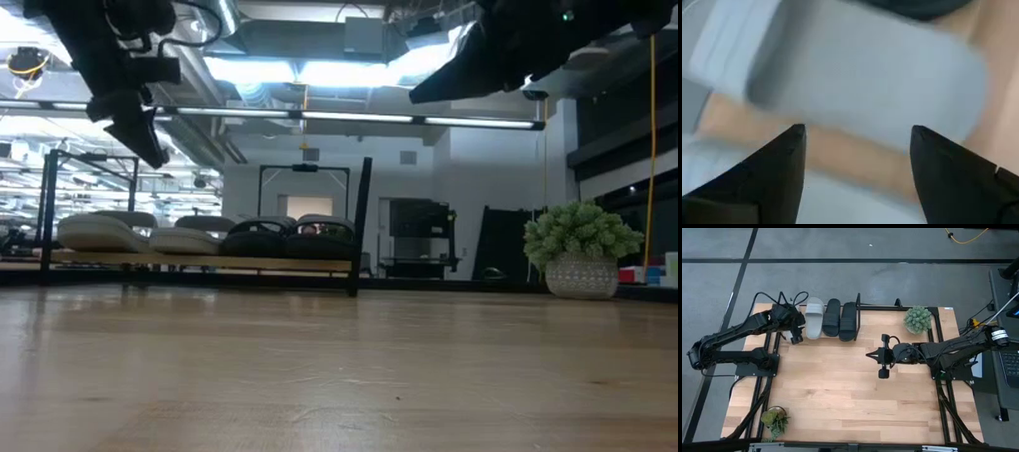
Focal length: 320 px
Are my finger tips less than 7 cm off from the grey slide @ <835, 73>? Write 1 for yes and 0 for no.

0

